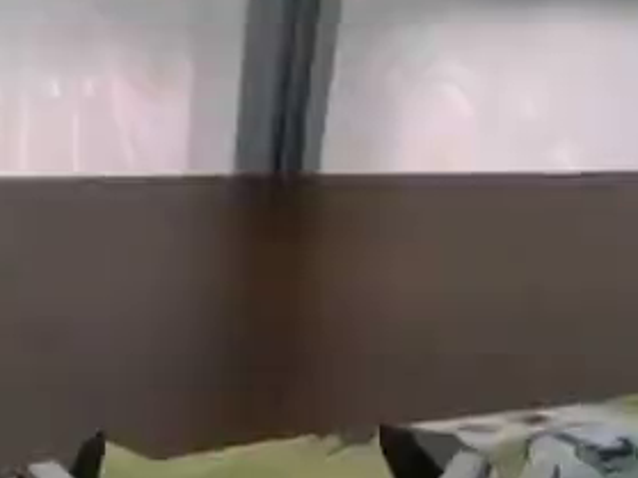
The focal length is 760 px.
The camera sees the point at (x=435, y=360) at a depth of 42.4 cm.
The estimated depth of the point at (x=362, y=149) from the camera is 85.4 cm.
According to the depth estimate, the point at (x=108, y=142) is 76.1 cm from the camera.
